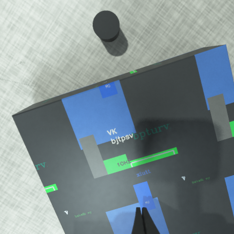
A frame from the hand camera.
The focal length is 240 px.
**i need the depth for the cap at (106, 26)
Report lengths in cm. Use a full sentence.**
The camera is separated from the cap at (106, 26) by 14.1 centimetres.

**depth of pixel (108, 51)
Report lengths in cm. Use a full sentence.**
The camera is separated from pixel (108, 51) by 17.1 centimetres.

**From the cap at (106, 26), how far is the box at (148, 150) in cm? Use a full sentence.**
Measured in 3D, the distance from the cap at (106, 26) to the box at (148, 150) is 8.0 centimetres.

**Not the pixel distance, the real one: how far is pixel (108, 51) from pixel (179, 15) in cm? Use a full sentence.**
Between pixel (108, 51) and pixel (179, 15), the distance is 5.6 centimetres.

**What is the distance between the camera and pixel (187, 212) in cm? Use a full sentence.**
From where the picture was taken, pixel (187, 212) is about 15.8 centimetres away.

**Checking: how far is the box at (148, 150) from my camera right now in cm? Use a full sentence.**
The box at (148, 150) is at a depth of 14.7 centimetres.

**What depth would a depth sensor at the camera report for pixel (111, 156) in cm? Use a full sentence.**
The camera is separated from pixel (111, 156) by 14.8 centimetres.

